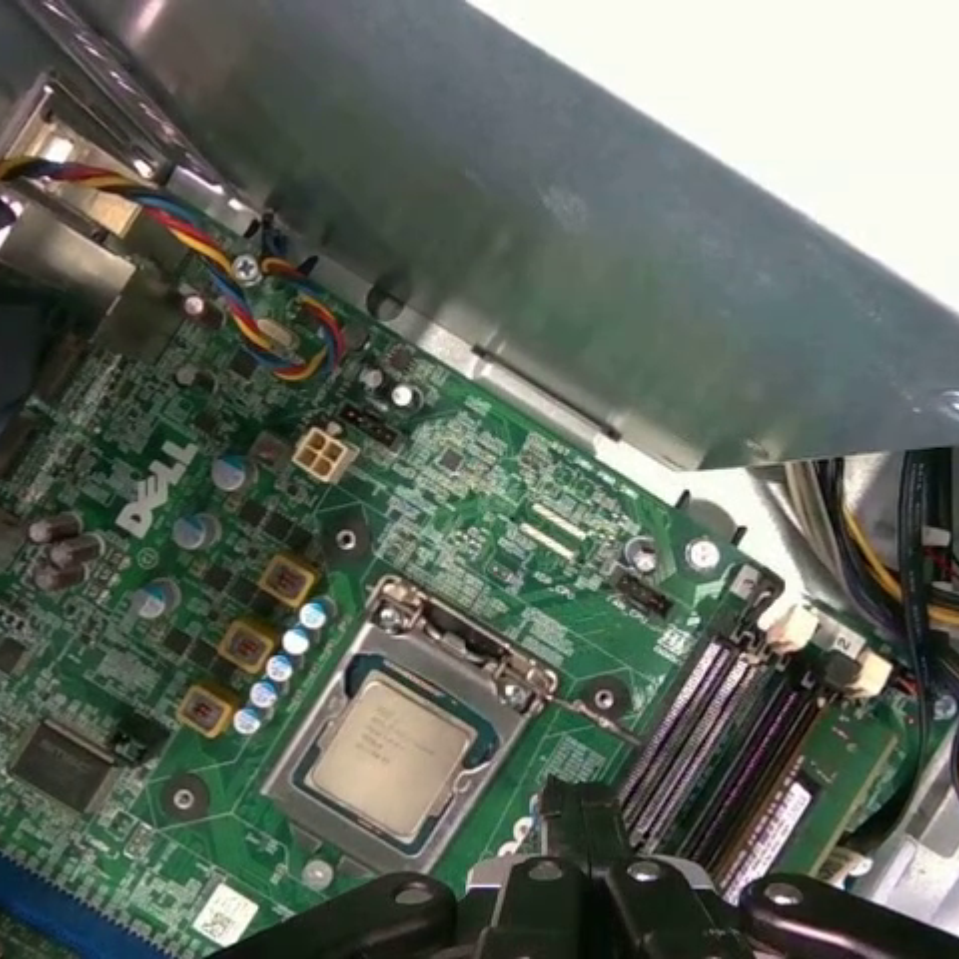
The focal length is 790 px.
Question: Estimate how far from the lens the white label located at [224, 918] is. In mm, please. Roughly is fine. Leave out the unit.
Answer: 194

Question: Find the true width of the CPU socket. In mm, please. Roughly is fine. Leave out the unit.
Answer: 45

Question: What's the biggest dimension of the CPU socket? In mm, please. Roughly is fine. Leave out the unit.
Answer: 64

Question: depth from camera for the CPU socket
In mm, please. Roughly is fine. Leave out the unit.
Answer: 190

